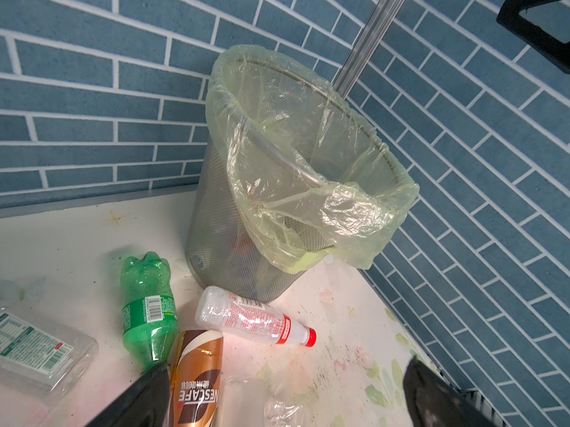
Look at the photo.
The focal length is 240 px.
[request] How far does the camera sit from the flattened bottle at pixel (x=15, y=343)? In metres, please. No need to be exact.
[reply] 0.22 metres
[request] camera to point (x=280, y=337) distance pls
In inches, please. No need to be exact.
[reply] 15 inches
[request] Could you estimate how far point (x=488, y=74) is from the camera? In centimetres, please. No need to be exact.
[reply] 46 centimetres
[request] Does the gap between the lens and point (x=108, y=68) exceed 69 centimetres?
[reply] nope
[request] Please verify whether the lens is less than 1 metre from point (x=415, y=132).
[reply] yep
